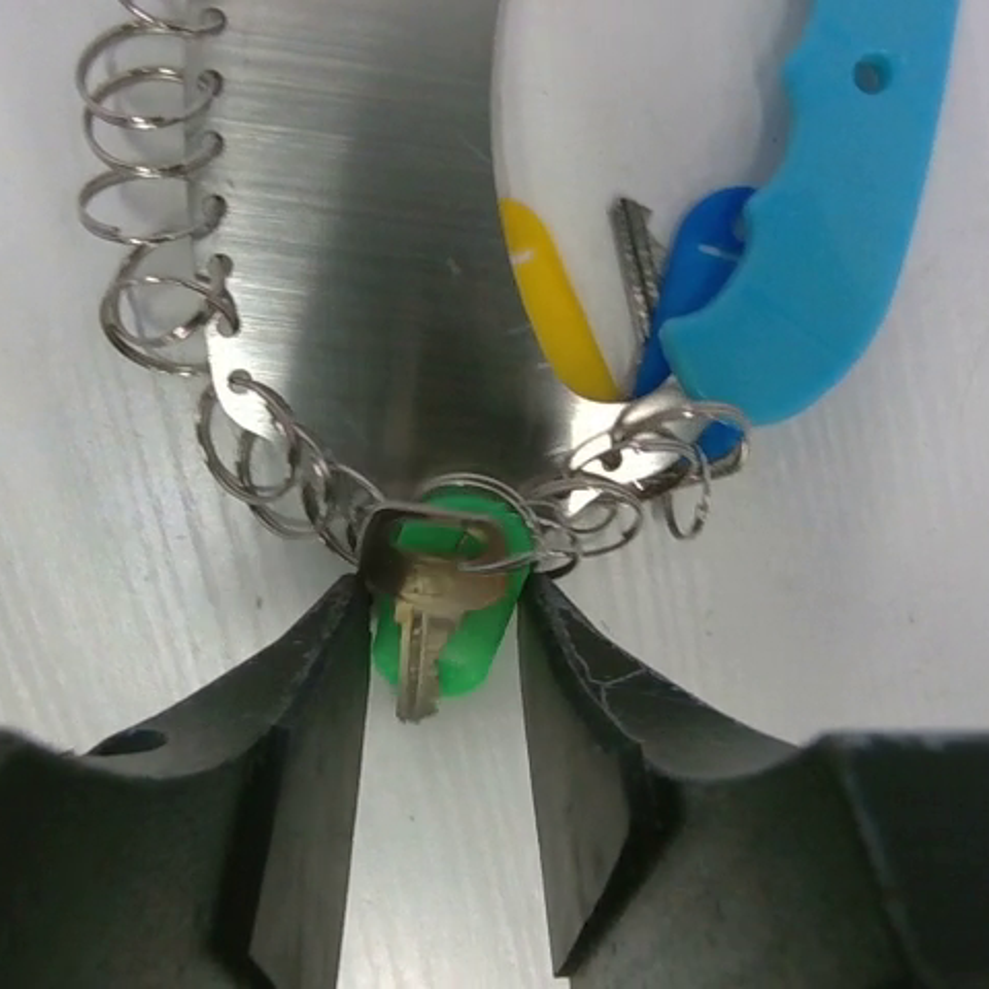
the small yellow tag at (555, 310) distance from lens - 14.1 cm
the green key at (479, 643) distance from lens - 14.0 cm
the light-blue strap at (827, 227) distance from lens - 13.3 cm
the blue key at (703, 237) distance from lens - 13.8 cm
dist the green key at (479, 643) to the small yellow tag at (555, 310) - 6.0 cm
